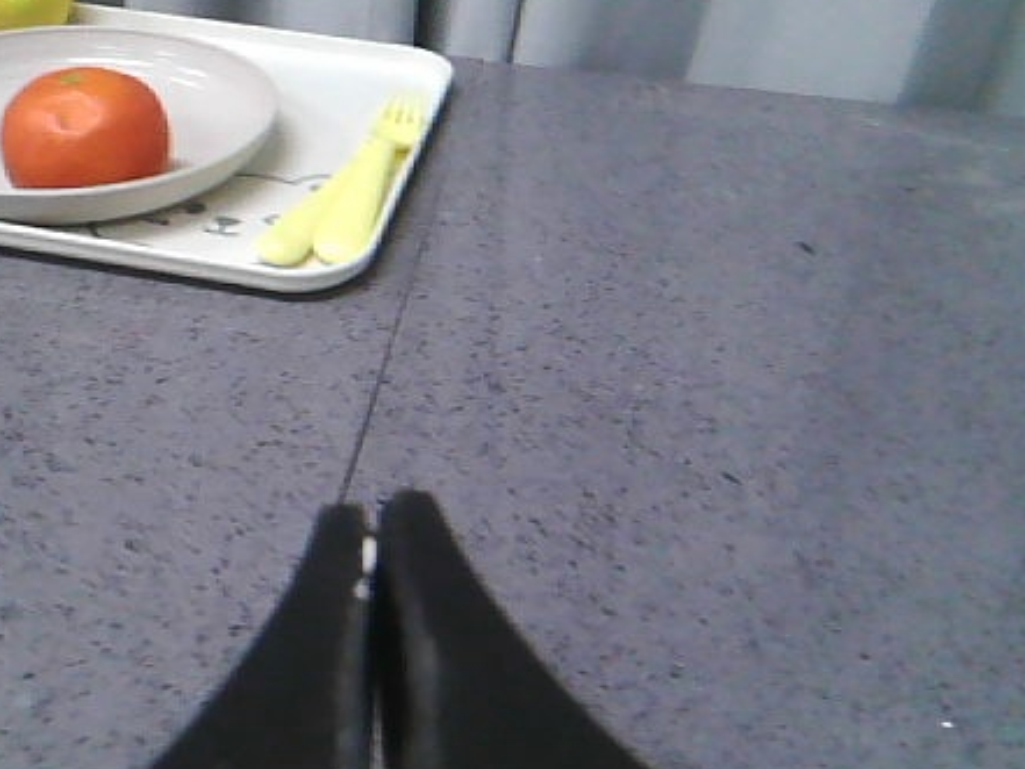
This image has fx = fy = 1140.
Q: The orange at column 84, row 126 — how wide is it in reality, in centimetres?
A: Approx. 6.7 centimetres
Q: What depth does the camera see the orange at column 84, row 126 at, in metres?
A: Approx. 0.466 metres
